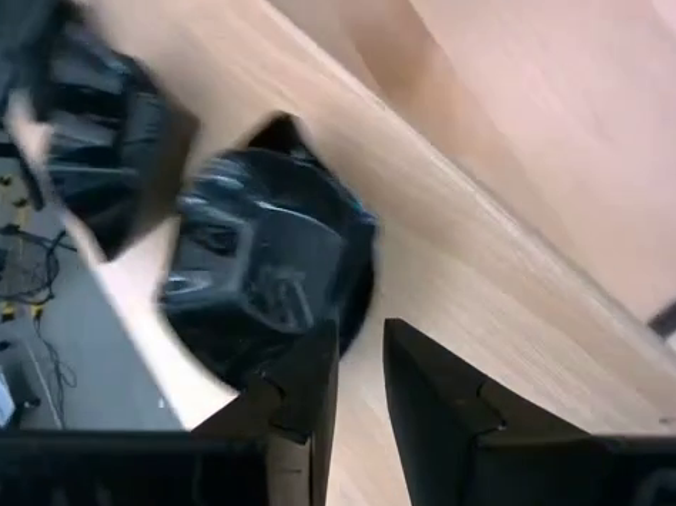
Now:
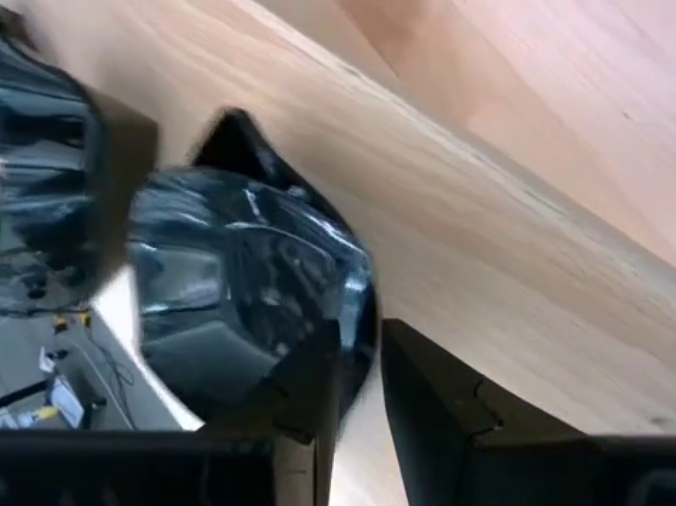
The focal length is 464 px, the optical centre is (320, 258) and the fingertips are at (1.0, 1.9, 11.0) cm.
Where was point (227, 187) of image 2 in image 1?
[274, 172]
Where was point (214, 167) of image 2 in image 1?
[270, 152]
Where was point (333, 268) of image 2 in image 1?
[343, 254]
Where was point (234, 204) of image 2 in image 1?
[276, 188]
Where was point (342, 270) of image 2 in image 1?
[351, 256]
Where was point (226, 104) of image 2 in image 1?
[277, 109]
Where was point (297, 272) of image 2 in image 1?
[313, 254]
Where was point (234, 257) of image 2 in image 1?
[263, 234]
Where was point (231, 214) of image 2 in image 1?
[271, 196]
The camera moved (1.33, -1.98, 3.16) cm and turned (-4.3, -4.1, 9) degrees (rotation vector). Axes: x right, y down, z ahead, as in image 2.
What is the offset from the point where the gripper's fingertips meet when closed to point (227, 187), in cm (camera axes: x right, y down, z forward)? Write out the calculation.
Match in image 1: (274, 172)
Lens distortion: small
Corrected for the turn = (274, 172) rotated by (4.3, 4.1, -9) degrees = (291, 142)
Disparity in x = 291 − 227 = 64 px
Pixels from centre = 291 − 320 = -29 px
Depth = (focal length × move right − pixels from centre × move ahead) / disparity = (464 × 1.33 − (-29) × 3.16) / 64 = (617.12 − (-91.64)) / 64 = 708.76 / 64 = 11.1 cm
Right of the camera = (x − centre x) × depth / focal length = (227 − 320) × 11.1 / 464 = -2.2 cm
Down from the camera = (y − centre y) × depth / focal length = (187 − 258) × 11.1 / 464 = -1.7 cm
Offset = (right, down, depth) − fingertips = (-2.2, -1.7, 11.1) − (1.0, 1.9, 11.0) = (-3.2, -3.6, 0.1) cm
Between the fingers? no
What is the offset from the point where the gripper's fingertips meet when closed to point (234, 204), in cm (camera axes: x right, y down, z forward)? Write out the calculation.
Match in image 1: (276, 188)
Lens distortion: small
Corrected for the turn = (276, 188) rotated by (4.3, 4.1, -9) degrees = (296, 158)
Disparity in x = 296 − 234 = 62 px
Pixels from centre = 296 − 320 = -24 px
Depth = (focal length × move right − pixels from centre × move ahead) / disparity = (464 × 1.33 − (-24) × 3.16) / 62 = (617.12 − (-75.84)) / 62 = 692.96 / 62 = 11.2 cm
Right of the camera = (x − centre x) × depth / focal length = (234 − 320) × 11.2 / 464 = -2.1 cm
Down from the camera = (y − centre y) × depth / focal length = (204 − 258) × 11.2 / 464 = -1.3 cm
Offset = (right, down, depth) − fingertips = (-2.1, -1.3, 11.2) − (1.0, 1.9, 11.0) = (-3.1, -3.2, 0.2) cm
Between the fingers? no
